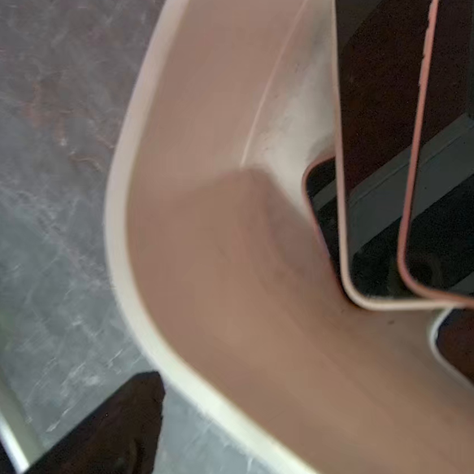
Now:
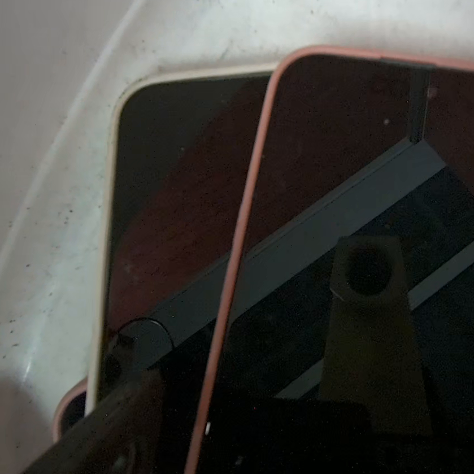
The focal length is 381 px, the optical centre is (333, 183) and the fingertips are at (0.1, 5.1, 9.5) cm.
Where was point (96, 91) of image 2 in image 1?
out of view
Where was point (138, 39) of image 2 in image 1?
out of view
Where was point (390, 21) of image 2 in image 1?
out of view
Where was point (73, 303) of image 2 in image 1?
[300, 122]
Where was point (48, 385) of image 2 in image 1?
[286, 174]
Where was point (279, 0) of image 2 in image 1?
out of view
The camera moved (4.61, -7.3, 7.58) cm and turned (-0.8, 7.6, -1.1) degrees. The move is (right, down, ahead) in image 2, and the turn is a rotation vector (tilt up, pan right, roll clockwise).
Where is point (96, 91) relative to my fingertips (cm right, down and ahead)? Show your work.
In image 1: out of view, so can't triangulate
Depth by eye ≈ 12.7 cm
Right of the camera ≈ -7.9 cm
Down from the camera ≈ -2.9 cm
Offset = (right, down, depth) - fingertips = (-7.9, -2.9, 12.7) - (0.1, 5.1, 9.5) = (-8.0, -8.0, 3.2) cm
Between the fingers? no
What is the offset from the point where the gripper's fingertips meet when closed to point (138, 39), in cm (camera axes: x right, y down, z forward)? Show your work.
In image 1: out of view, so can't triangulate
Depth by eye ≈ 12.7 cm
Right of the camera ≈ -6.5 cm
Down from the camera ≈ -4.5 cm
Offset = (right, down, depth) - fingertips = (-6.5, -4.5, 12.7) - (0.1, 5.1, 9.5) = (-6.6, -9.6, 3.2) cm
Between the fingers? no
